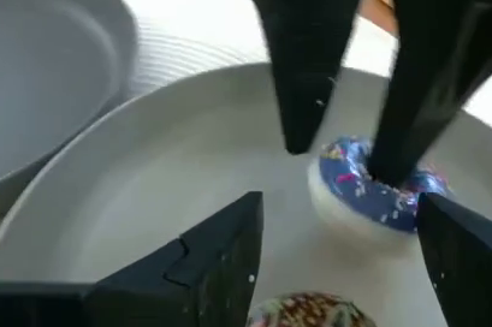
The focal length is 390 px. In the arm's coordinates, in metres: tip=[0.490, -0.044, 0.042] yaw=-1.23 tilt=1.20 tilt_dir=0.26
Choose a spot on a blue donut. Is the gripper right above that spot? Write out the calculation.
Blue donut: at (384, 203)
Spot straight below the gripper: (306, 272)
Gap right in the picture ≈ 0.016 m
Gap up in the picture ≈ 0.005 m
Picture right, in the arm's axes = (cos(yaw), sin(yaw)) = (cos(-1.23), sin(-1.23)) = (0.334, -0.942)
Picture up, in the arm's axes = (-sin(yaw), cos(yaw)) = (0.942, 0.334)
Move = gap right * picture right + gap up * picture up = 0.016 * (0.334, -0.942) + 0.005 * (0.942, 0.334) = (0.010, -0.013) m
Target = tip + move = (0.490, -0.044) + (0.010, -0.013) = (0.500, -0.057) m
Length of the move = sqrt(0.010^2 + (-0.013)^2) = 0.016 m
Lined up (within 0.02 m)? 0.016 < 0.02, so yes
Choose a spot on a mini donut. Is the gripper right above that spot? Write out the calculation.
Mini donut: at (301, 323)
Spot straight below the gripper: (306, 272)
Gap right in the picture ≈ -0.006 m
Gap up in the picture ≈ -0.025 m
Picture right, in the arm's axes = (cos(yaw), sin(yaw)) = (cos(-1.23), sin(-1.23)) = (0.334, -0.942)
Picture up, in the arm's axes = (-sin(yaw), cos(yaw)) = (0.942, 0.334)
Move = gap right * picture right + gap up * picture up = -0.006 * (0.334, -0.942) + (-0.025) * (0.942, 0.334) = (-0.026, -0.003) m
Target = tip + move = (0.490, -0.044) + (-0.026, -0.003) = (0.464, -0.047) m
Length of the move = sqrt((-0.026)^2 + (-0.003)^2) = 0.026 m
Lined up (within 0.02 m)? 0.026 >= 0.02, so no
